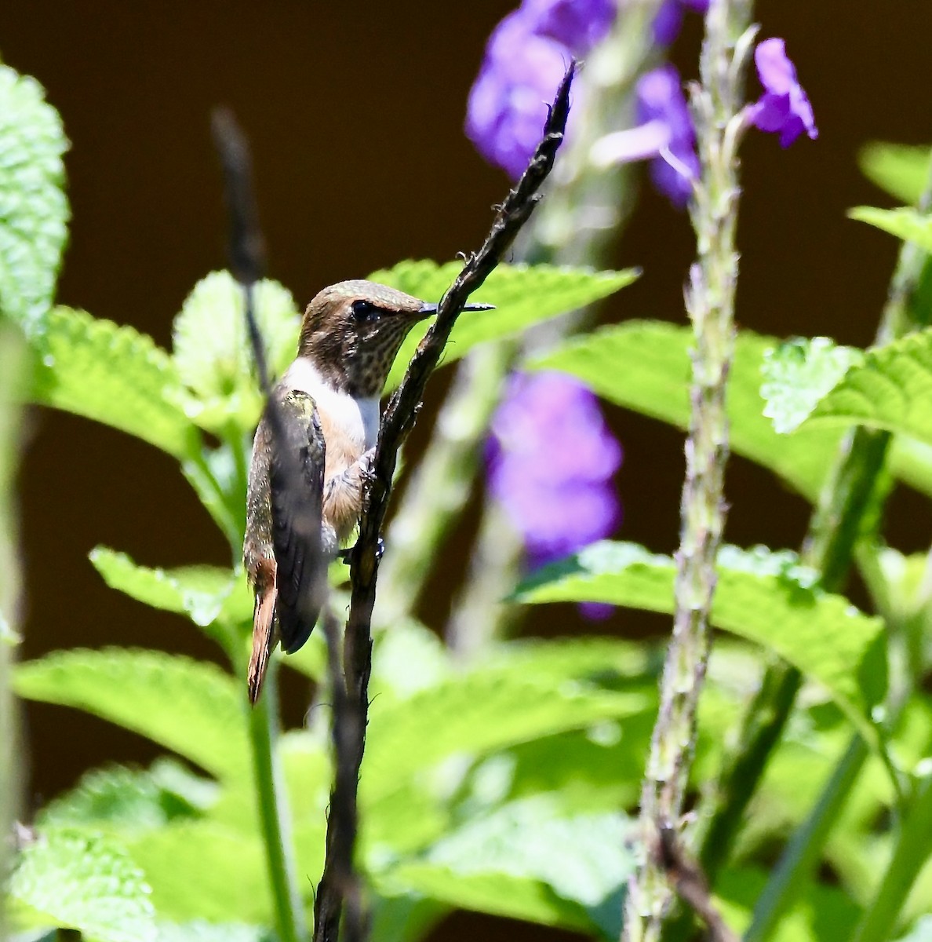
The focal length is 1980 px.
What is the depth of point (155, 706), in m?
0.322
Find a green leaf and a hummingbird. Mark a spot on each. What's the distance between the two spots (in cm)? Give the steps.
Green leaf: pixel (740, 611), depth ≈ 27.8 cm
Hummingbird: pixel (318, 457), depth ≈ 27.5 cm
Gap across the image ≈ 6.3 cm
Depth gap = 27.8 − 27.5 = 0.3 cm
Total distance = √(gap across the image² + depth gap²) = √(6.3² + 0.3²) = 6.3 cm
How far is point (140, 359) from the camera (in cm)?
28.4
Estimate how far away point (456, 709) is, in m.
0.311
